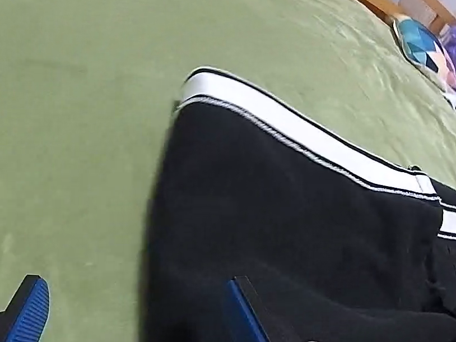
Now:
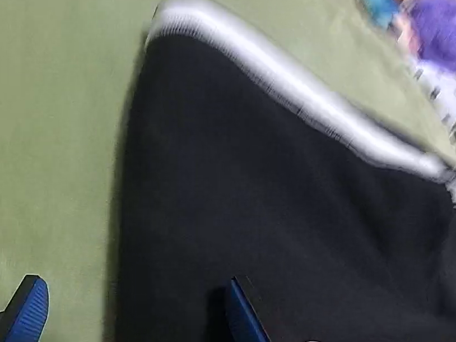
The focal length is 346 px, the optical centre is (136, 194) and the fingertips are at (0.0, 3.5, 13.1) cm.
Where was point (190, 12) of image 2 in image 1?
[213, 83]
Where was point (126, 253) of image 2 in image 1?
[153, 288]
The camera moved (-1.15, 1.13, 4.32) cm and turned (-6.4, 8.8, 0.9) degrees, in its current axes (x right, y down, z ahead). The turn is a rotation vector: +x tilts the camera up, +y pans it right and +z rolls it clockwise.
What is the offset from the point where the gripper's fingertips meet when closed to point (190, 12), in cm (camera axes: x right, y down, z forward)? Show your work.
Same point in image 1: (213, 83)
Lens distortion: too large to triangulate
Estimated depth ≈ 22.2 cm
Right of the camera ≈ 3.9 cm
Down from the camera ≈ -13.1 cm
From the fingertips = (right, down, depth) - fingertips = (3.9, -13.1, 22.2) - (0.0, 3.5, 13.1) = (3.9, -16.6, 9.1) cm
Between the fingers? no
